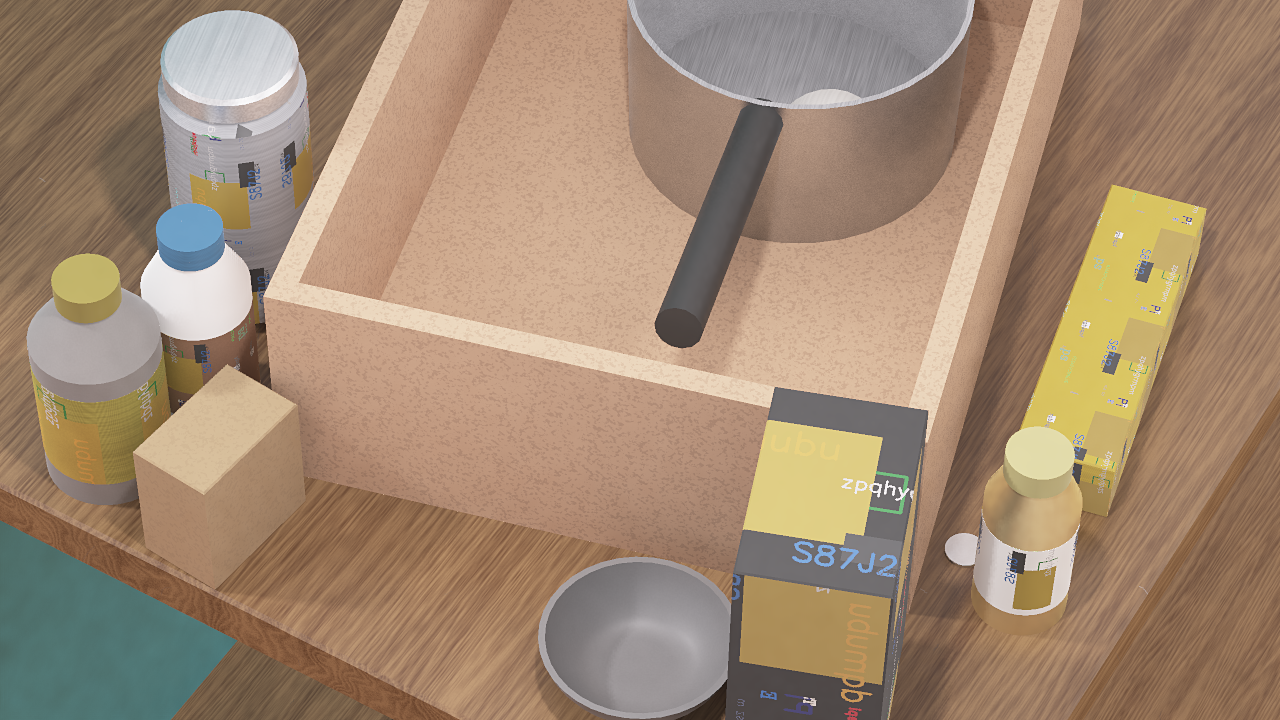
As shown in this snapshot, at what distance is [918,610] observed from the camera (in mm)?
1672

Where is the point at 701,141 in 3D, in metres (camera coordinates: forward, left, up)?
(1.783, -0.030, 0.105)

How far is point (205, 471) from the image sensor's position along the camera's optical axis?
163.0cm

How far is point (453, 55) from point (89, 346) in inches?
11.13

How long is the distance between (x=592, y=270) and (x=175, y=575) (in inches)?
10.44

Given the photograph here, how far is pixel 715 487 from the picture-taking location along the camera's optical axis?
1.642 metres

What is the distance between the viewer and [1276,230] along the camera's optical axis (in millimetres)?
1832

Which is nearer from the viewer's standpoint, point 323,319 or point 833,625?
point 833,625

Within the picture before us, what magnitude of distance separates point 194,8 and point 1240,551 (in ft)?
3.603

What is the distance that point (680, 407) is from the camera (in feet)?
5.277

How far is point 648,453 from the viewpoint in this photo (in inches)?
64.47

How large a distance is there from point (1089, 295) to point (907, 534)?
0.926 ft

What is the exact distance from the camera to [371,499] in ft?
5.611

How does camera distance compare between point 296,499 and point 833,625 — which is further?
point 296,499

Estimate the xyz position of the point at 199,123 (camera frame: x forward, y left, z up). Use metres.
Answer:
(1.680, 0.200, 0.107)

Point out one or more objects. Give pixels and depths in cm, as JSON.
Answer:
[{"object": "coin", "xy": [961, 549], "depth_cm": 169.3}, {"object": "box", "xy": [825, 560], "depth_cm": 148.4}]

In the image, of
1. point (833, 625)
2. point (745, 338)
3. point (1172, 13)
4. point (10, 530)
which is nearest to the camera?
point (833, 625)

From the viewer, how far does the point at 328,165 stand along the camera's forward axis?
1.685m
